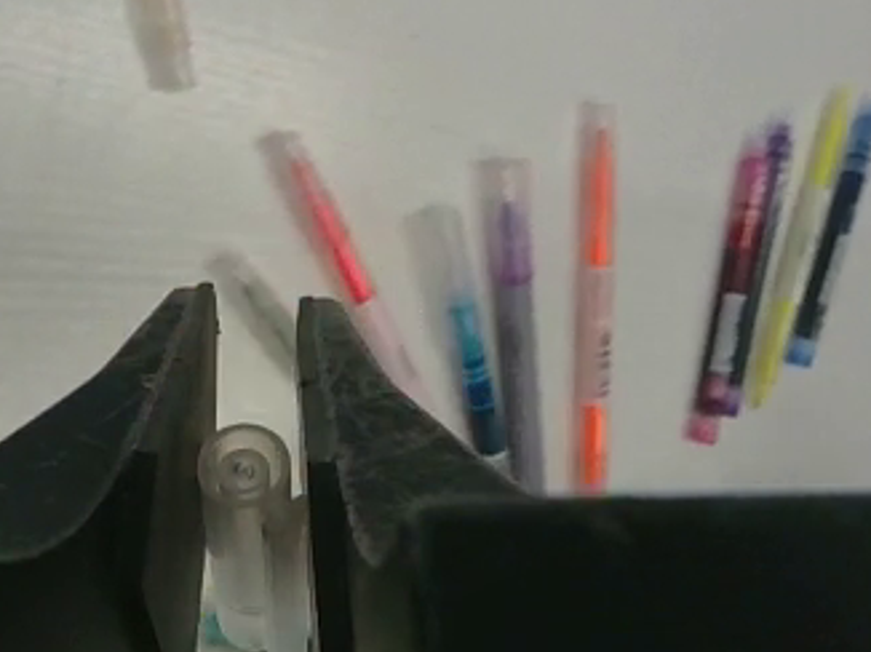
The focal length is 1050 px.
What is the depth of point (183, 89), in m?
0.260
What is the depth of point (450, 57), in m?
0.308
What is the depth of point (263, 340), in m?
0.280
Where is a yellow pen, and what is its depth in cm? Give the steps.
Pixel: (834, 118)
Edge pixels: (753, 406), (843, 89)
Apparent size = sqrt((843 - 753)^2 + (406 - 89)^2) = 330 px
Physical size: about 13.5 cm
Distance from the camera = focal length * physical size / apparent size = 1050 * 13.5 / 330 = 43.0 cm
